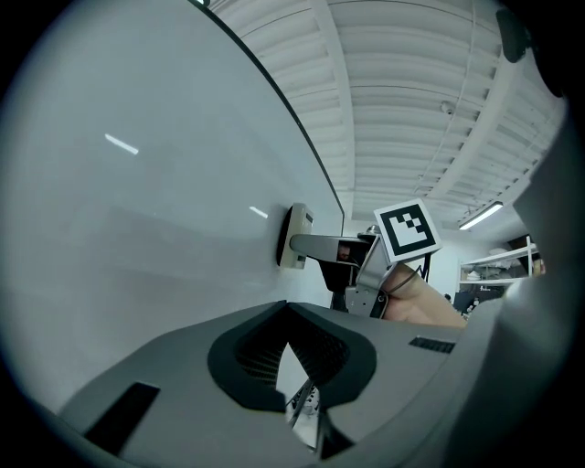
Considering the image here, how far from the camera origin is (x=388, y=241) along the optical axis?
0.138 meters

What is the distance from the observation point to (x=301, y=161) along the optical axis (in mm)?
321

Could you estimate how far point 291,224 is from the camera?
0.238 meters

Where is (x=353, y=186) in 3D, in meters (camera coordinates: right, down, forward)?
(1.114, -0.738, 2.245)

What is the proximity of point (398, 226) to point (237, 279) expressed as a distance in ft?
0.707

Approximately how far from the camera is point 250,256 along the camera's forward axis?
0.654 feet

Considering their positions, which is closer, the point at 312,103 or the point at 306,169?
the point at 306,169

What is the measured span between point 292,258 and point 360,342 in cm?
17.7

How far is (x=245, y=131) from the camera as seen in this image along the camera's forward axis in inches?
6.88

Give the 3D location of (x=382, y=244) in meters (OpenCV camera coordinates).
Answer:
(0.108, 0.018, 0.143)

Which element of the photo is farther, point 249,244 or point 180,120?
point 249,244

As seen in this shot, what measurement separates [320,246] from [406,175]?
2.564 m

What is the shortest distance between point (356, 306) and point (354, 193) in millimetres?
2963

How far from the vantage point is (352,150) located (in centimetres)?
151.0

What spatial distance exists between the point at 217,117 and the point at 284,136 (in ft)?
0.516

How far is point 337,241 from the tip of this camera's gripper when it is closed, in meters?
0.098

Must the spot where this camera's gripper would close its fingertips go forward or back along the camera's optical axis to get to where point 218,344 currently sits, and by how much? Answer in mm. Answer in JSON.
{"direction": "back", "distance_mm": 58}

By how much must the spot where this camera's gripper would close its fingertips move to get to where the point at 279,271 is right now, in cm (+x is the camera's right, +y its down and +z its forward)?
(-2.8, 2.8, 15.0)

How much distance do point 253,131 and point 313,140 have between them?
1.851 metres

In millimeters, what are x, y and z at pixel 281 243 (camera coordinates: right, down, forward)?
(-16, 27, 257)

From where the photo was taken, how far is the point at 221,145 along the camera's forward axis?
14.8cm

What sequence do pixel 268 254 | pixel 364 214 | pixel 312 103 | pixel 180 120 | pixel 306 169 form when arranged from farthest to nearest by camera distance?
1. pixel 364 214
2. pixel 312 103
3. pixel 306 169
4. pixel 268 254
5. pixel 180 120

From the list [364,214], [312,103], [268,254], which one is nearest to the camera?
[268,254]

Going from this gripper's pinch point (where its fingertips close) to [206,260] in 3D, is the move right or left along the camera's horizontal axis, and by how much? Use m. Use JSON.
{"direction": "left", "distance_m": 0.102}

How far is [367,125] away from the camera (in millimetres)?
1239

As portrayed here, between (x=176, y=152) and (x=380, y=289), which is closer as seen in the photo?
(x=176, y=152)

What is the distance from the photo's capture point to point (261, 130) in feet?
0.662
